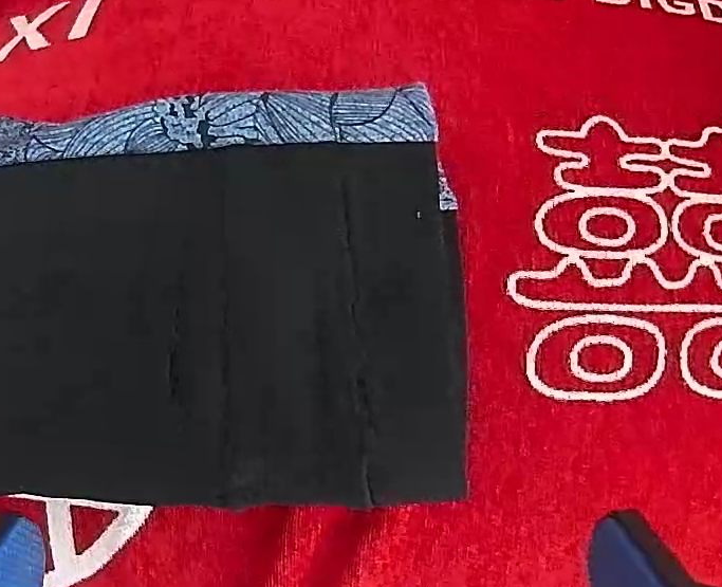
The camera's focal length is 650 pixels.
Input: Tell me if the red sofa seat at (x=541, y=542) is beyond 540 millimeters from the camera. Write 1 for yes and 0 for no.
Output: 0
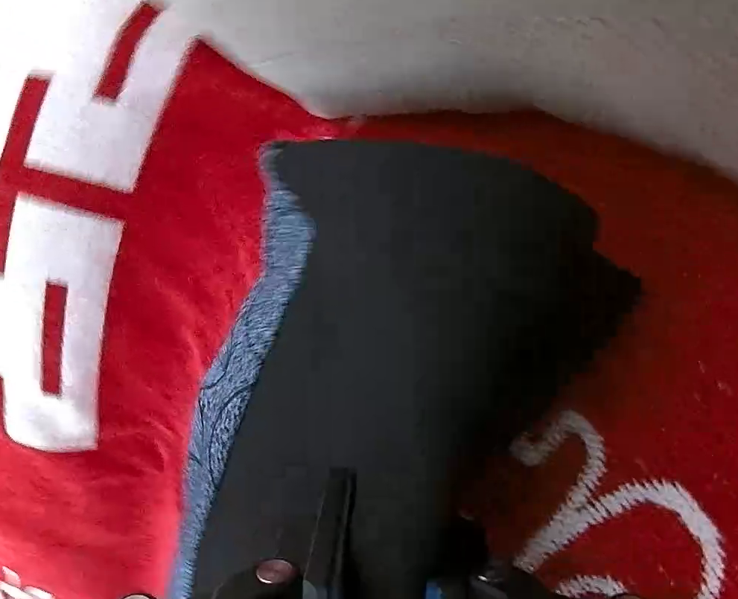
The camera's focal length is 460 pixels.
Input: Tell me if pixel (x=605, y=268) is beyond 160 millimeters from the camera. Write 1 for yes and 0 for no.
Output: 0
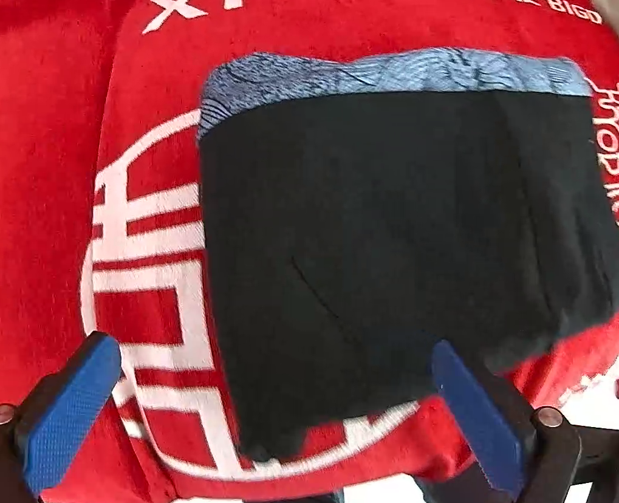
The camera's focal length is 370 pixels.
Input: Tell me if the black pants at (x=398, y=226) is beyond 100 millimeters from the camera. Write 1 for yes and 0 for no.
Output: 1
